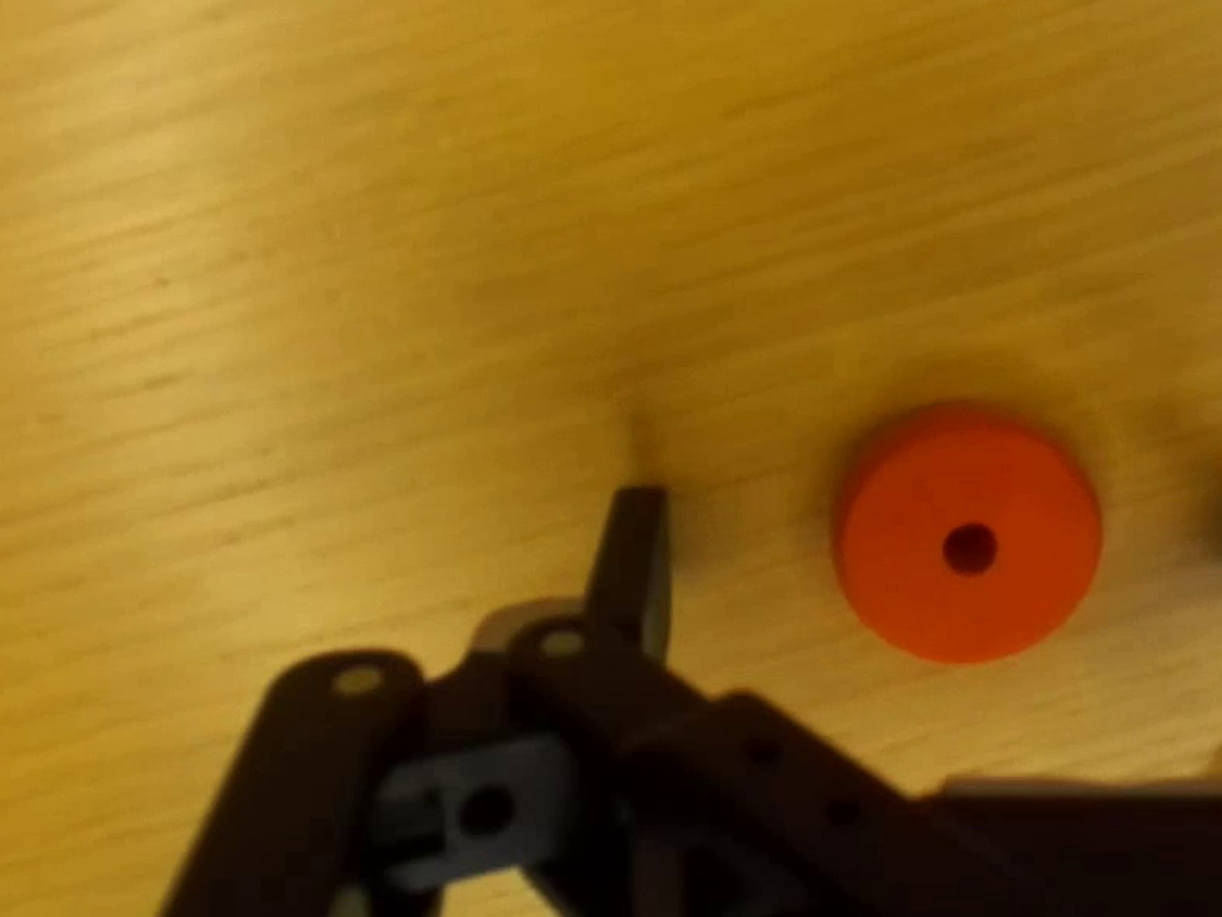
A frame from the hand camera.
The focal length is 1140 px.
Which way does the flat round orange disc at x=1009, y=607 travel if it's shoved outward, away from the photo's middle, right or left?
Right
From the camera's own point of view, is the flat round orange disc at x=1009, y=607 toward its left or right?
Right
